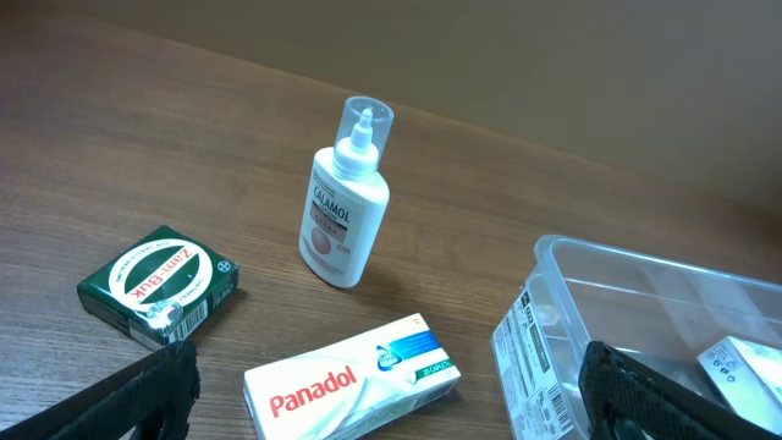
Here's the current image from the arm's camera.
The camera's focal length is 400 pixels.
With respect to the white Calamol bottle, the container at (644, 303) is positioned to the right in the frame.
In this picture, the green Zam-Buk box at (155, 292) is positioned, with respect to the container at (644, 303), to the left.
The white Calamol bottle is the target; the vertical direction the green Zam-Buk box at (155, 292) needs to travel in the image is up.
